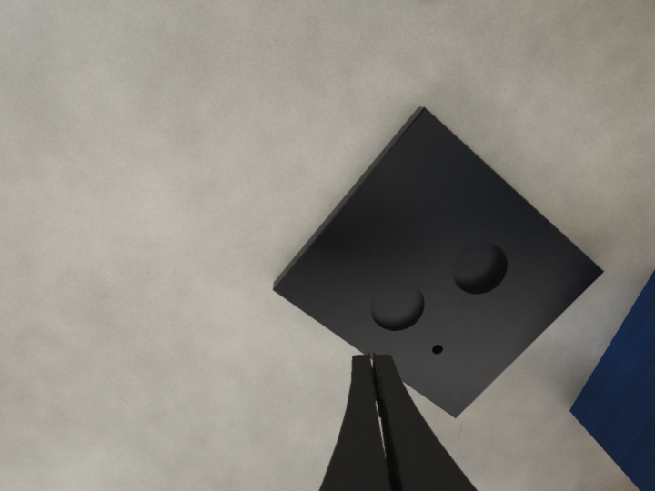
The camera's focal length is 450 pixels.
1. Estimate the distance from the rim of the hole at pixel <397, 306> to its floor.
4 mm.
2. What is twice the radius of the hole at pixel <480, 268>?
21 mm.
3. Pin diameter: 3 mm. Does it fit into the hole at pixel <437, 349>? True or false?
True.
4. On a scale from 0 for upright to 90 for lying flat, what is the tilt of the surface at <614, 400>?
0°.
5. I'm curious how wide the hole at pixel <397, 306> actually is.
21 mm.
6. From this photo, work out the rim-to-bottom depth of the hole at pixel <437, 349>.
4 mm.
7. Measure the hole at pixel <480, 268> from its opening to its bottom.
6 mm.
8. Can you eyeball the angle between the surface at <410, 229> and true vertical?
90°.
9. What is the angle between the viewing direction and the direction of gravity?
18°.
